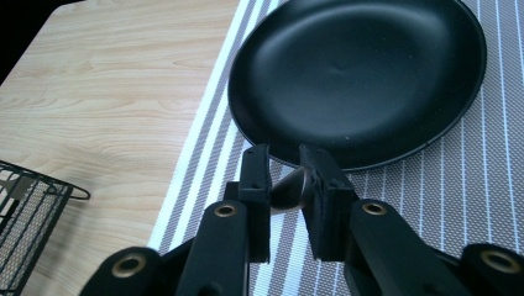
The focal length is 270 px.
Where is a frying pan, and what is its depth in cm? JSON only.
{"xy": [357, 73], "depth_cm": 24.7}
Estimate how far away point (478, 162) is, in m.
0.19
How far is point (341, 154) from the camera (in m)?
0.21
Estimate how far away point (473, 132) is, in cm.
19.9
